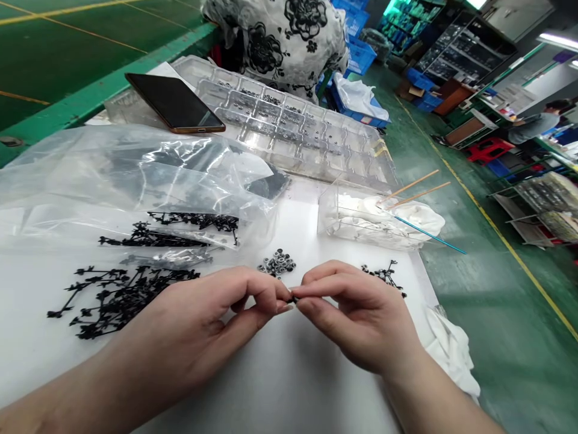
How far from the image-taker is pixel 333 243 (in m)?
0.30

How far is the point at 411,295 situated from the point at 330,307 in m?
0.23

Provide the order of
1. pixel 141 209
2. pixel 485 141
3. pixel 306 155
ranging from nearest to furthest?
pixel 141 209, pixel 306 155, pixel 485 141

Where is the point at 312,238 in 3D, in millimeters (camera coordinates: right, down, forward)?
(38, 45, 299)

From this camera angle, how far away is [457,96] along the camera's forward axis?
342.1 cm

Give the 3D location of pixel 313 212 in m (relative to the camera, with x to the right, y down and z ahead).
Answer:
(0.045, -0.011, 0.331)

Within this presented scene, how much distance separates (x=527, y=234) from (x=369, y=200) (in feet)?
14.01

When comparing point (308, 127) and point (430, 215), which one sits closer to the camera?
point (430, 215)

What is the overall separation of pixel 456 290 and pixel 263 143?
2033 millimetres

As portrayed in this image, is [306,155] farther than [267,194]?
Yes

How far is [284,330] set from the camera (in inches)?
8.17

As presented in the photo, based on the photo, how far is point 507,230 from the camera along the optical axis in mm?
2634

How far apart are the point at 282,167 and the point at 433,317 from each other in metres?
0.41

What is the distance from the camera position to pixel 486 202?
2.86 m

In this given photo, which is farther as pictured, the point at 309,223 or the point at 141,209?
the point at 309,223

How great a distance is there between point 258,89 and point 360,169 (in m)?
0.36

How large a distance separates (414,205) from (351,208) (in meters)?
0.12

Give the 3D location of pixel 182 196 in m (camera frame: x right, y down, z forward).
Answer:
(-0.146, -0.038, 0.265)

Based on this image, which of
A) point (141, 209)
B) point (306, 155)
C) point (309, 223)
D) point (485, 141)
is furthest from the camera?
point (485, 141)

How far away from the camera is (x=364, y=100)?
4.549 feet

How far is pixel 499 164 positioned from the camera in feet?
12.60

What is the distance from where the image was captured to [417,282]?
12.36 inches

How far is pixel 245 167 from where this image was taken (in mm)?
272
